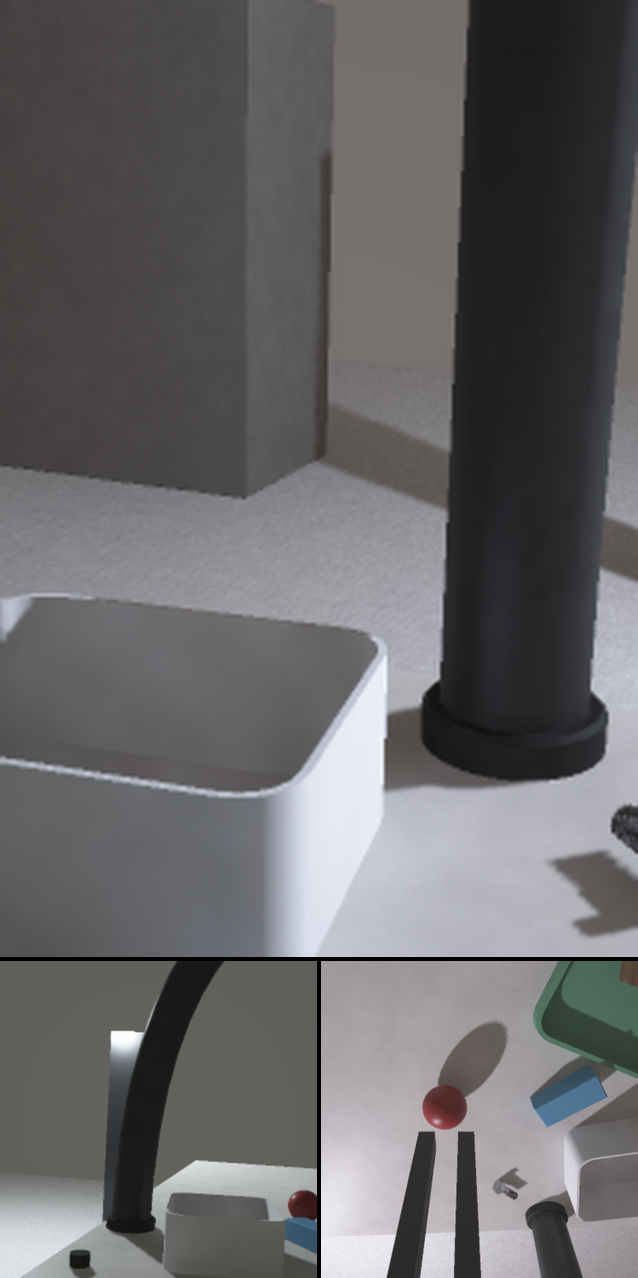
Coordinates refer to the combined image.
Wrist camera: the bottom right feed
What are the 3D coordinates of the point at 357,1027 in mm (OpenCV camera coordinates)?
(-167, -126, 366)

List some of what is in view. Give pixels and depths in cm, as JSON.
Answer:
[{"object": "block", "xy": [568, 1095], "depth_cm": 39.5}, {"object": "ball", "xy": [444, 1107], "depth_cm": 37.2}, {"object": "bin", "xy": [623, 1175], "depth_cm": 54.2}, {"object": "bolt", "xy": [502, 1188], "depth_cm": 52.9}, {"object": "tray", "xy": [609, 1018], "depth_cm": 36.6}]

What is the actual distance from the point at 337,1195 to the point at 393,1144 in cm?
20.3

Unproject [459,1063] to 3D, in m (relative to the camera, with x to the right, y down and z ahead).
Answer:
(-0.030, -0.082, 0.401)

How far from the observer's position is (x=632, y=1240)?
5.877ft

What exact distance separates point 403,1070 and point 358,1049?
0.069 m

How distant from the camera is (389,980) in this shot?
0.334m

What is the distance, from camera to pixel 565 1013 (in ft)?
1.184

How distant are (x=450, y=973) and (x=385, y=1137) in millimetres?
290

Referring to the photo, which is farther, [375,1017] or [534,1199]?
[534,1199]

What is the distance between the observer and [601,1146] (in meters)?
0.428

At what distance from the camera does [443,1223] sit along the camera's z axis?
24.88 inches

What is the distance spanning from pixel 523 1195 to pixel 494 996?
1.300 feet

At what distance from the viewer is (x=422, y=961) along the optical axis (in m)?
0.323

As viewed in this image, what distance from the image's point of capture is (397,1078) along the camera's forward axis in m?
0.412

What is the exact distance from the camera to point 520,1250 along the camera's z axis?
1.847 meters

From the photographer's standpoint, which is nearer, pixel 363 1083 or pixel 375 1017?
pixel 375 1017
